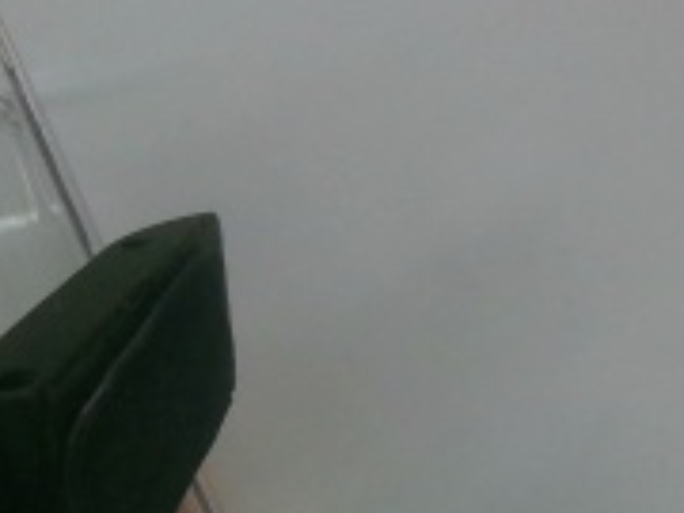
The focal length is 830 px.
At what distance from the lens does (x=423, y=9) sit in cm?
28.6

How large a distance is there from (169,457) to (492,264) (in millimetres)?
161

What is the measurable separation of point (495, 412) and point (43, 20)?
19.2 centimetres

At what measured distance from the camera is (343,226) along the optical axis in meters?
0.240

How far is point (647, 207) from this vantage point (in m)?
0.242

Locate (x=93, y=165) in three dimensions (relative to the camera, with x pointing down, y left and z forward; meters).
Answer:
(-0.027, 0.070, 0.251)

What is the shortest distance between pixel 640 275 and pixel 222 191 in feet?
0.404

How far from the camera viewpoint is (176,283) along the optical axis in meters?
0.084

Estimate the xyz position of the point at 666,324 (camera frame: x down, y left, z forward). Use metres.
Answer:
(0.019, -0.091, 0.221)

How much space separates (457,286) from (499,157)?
49 mm

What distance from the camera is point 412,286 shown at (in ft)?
0.751

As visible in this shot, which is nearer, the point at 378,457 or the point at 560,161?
the point at 378,457

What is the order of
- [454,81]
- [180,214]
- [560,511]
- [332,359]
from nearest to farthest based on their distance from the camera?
[560,511]
[332,359]
[180,214]
[454,81]

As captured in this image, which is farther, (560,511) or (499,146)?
(499,146)

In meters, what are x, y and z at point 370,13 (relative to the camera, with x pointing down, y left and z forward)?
(-0.085, -0.010, 0.285)

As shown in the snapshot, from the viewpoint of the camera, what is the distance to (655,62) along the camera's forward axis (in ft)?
0.900

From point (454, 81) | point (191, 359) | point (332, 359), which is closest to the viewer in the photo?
point (191, 359)

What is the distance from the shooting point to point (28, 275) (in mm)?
232

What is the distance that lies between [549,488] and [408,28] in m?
0.161

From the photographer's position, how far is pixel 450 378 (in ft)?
0.703

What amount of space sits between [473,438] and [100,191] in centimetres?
12.5

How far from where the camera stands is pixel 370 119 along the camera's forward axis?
260 millimetres

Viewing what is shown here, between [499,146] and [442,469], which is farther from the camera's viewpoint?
[499,146]
